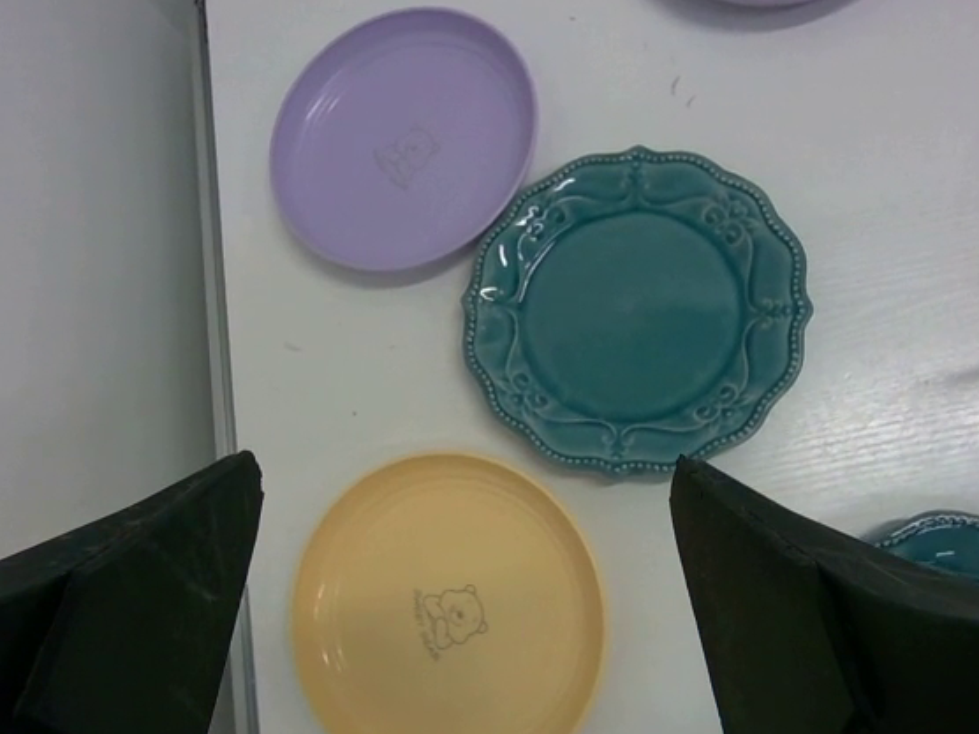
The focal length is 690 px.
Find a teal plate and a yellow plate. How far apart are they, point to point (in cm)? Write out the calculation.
Teal plate: at (636, 300), depth ≈ 43.0 cm
Yellow plate: at (451, 616), depth ≈ 42.4 cm
Difference in the image plane ≈ 22.7 cm
Depth difference = 43.0 - 42.4 = 0.6 cm
Distance = √(difference in the image plane² + depth difference²) = √(22.7² + 0.6²) = 22.7 cm
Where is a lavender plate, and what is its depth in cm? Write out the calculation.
Position in the image: (405, 131)
Opposite edges: (302, 240), (504, 38)
Size in the image = √((504 - 302)² + (240 - 38)²) = 286 px
Physical size ≈ 19.8 cm
Depth = focal length · physical size / size in the image = 690 · 19.8 / 286 = 47.8 cm
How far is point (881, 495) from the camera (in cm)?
38.0
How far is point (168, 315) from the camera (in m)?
0.58
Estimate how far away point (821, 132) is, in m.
0.43
